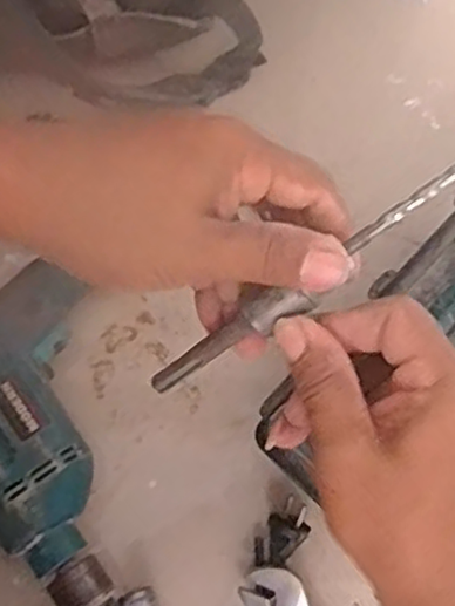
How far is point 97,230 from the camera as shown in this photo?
272 mm

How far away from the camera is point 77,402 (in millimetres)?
640

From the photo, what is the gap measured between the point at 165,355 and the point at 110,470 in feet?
0.338

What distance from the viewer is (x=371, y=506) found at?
10.86 inches

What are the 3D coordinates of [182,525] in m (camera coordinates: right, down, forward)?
(-0.036, 0.179, 0.614)

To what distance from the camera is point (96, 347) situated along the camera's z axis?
0.643 meters

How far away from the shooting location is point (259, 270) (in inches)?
11.42

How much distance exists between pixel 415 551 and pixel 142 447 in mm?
384

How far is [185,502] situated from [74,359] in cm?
14.9

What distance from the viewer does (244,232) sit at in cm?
28.8

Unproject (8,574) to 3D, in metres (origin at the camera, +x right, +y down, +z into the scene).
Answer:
(-0.170, 0.213, 0.608)

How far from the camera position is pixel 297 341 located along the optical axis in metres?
0.307

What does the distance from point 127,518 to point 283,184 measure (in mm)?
404

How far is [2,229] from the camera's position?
27.5cm

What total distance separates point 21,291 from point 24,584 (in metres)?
0.229

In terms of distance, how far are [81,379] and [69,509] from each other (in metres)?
0.112

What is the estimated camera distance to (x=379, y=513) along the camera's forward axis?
0.902ft

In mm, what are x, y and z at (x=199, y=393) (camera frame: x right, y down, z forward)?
(-22, 75, 637)
